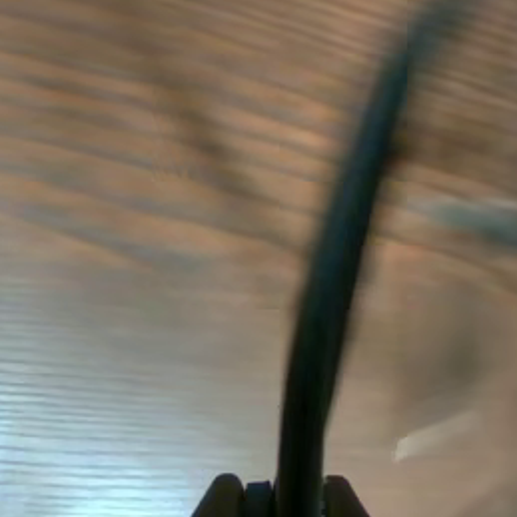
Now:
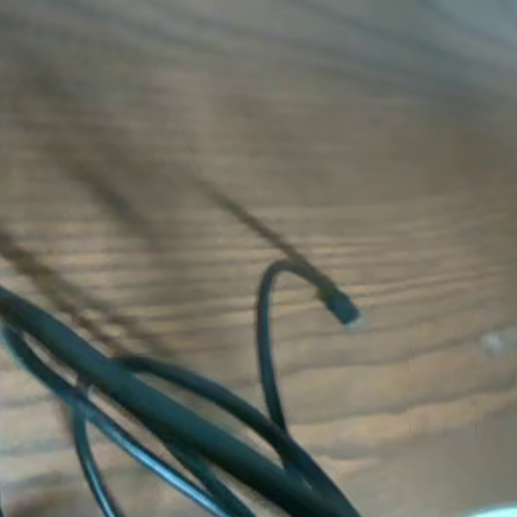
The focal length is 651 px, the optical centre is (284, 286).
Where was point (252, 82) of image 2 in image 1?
out of view
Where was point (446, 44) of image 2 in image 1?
out of view
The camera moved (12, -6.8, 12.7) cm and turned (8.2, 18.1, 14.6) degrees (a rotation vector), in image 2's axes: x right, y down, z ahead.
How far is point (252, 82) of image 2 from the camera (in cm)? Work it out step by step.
Same point in image 1: out of view, so can't triangulate
Estimated depth ≈ 30.0 cm
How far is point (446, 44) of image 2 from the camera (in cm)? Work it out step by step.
Same point in image 1: out of view, so can't triangulate
Estimated depth ≈ 39.5 cm
